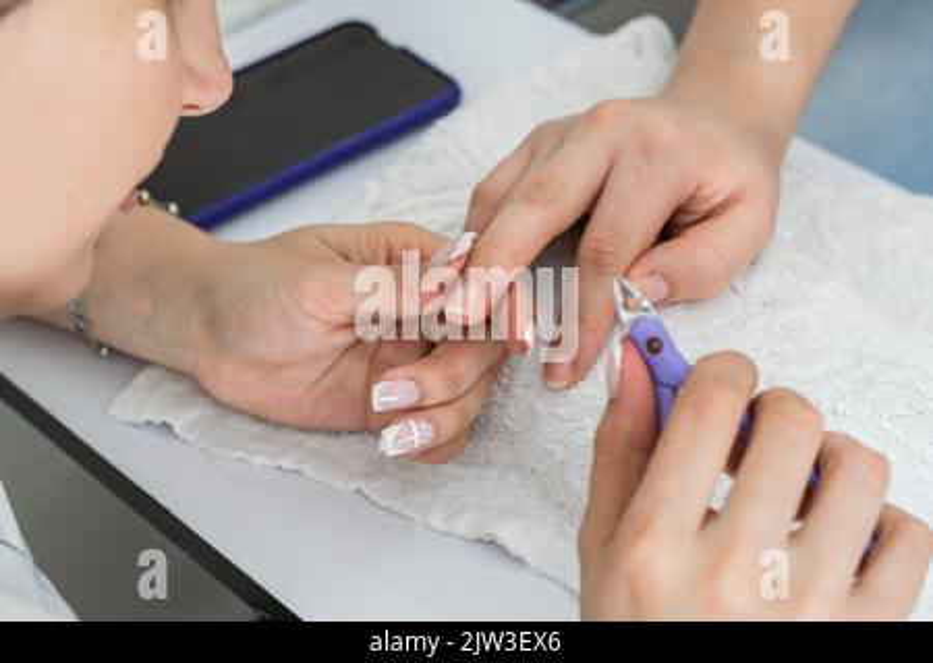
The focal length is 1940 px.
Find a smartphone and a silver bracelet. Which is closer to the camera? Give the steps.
Smartphone: pixel (297, 121), depth: about 81.0 cm
Silver bracelet: pixel (79, 301), depth: about 72.8 cm
Compare the depths: 72.8 < 81.0
Answer: silver bracelet
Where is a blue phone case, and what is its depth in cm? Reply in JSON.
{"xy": [332, 152], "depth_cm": 79.5}
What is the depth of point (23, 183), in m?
0.569
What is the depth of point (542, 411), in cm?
66.8
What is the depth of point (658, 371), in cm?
56.9
